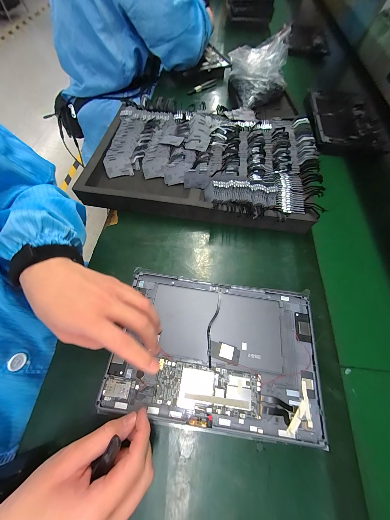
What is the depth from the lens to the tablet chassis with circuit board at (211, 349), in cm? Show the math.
Opposite edges: (95, 401), (326, 436)
Actual size across the line of sight ~ 30.1 cm
Size in pixels = sqrt((326 - 95)**2 + (436 - 401)**2) = 234 px
Focal length ~ 190 px
Distance from the camera = focal length * actual size / size in pixels = 190 * 30.1 / 234 = 24.4 cm
